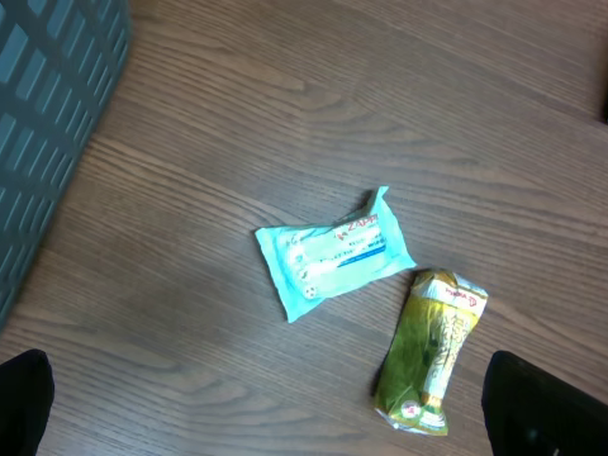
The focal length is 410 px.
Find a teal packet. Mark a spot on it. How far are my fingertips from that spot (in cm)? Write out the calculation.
Where the fingertips would meet: at (257, 374), depth ~ 9.5 cm
Teal packet: at (326, 259), depth ~ 35.0 cm
Forward = object depth - fingertip depth = 35.0 - 9.5 = 25.5 cm
Right of the fingertips ~ 5.6 cm
Down from the fingertips ~ -0.8 cm
Straight-line distance = sqrt(forward**2 + right**2 + down**2) = sqrt(25.5**2 + 5.6**2 + (-0.8)**2) = 26.1 cm
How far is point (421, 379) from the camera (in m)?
0.336
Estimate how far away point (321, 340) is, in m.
0.377
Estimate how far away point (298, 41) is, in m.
0.389
